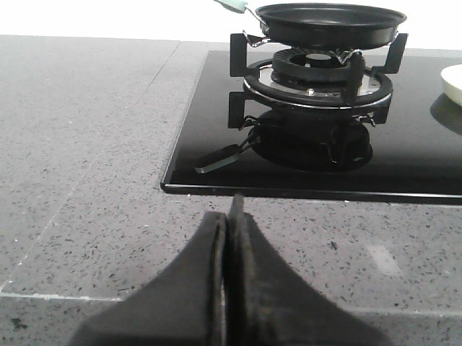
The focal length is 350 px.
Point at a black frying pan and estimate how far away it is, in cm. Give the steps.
Location: (326, 27)
Edge pixels: (266, 24), (396, 29)
Span in the image = √((396 - 266)² + (29 - 24)²) = 130 px
Physical span ≈ 13.2 cm
Depth = focal length · physical span / span in the image = 350 · 13.2 / 130 = 35.5 cm
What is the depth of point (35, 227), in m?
0.211
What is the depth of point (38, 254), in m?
0.192
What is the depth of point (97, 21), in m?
0.682
